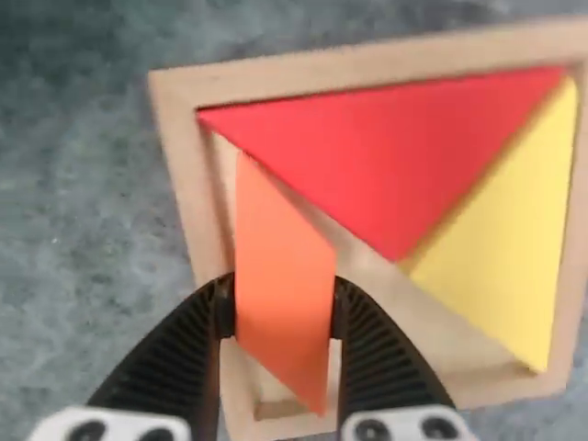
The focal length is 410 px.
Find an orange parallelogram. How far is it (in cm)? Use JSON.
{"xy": [275, 247], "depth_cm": 10.9}
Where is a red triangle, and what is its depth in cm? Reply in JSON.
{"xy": [385, 155], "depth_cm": 10.9}
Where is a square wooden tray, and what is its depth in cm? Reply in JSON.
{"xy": [176, 155], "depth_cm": 10.4}
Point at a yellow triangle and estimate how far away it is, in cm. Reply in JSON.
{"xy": [497, 247], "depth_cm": 12.3}
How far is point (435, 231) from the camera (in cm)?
12.0
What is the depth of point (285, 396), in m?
0.14
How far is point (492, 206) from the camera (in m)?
0.12
